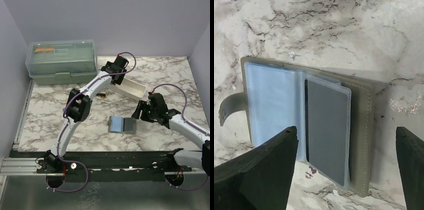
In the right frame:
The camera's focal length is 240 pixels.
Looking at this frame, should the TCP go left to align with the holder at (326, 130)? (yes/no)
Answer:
yes
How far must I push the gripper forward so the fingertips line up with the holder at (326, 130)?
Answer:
3.3 cm
